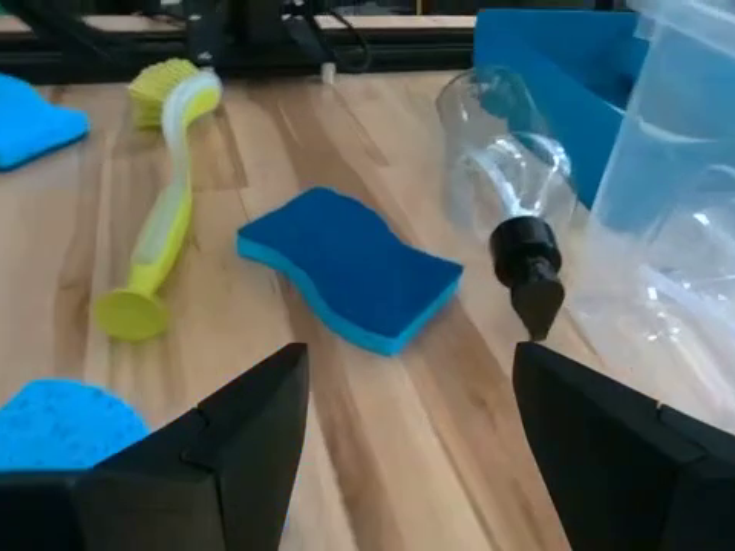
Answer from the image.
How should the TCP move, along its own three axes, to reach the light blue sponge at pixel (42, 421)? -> left by 124 millimeters, down by 50 millimeters, forward by 43 millimeters
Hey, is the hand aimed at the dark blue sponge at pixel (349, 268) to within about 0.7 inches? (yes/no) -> no
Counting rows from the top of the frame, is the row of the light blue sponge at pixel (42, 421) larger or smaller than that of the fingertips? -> larger
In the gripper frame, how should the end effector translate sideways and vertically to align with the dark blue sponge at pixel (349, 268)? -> left by 23 millimeters, down by 29 millimeters
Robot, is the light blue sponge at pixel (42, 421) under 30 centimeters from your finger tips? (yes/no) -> yes
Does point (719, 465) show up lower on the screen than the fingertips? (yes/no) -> yes
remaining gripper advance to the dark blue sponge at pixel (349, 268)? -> 141 millimeters
